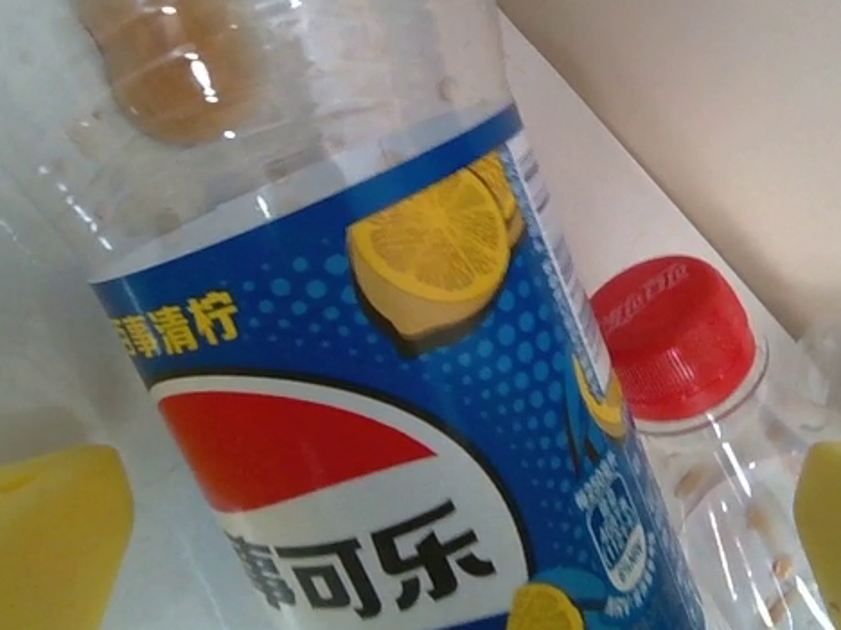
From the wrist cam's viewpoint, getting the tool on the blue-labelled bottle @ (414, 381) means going up.
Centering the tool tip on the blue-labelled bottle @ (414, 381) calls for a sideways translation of 0.5 centimeters left.
